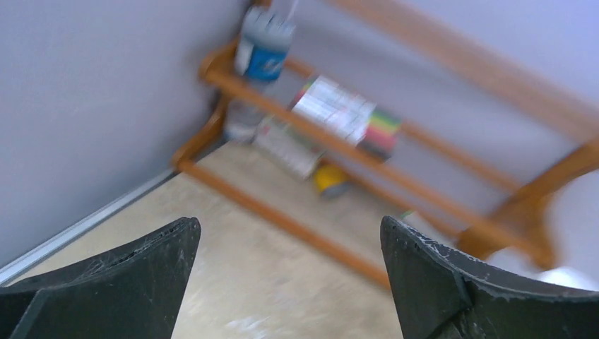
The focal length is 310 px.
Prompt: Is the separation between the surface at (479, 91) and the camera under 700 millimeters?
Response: yes

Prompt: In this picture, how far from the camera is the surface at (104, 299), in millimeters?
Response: 77

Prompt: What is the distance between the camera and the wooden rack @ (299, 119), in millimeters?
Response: 374

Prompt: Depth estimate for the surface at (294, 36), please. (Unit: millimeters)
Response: 469

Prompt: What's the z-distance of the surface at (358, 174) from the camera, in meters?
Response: 0.52

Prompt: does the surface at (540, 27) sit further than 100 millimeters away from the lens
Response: yes

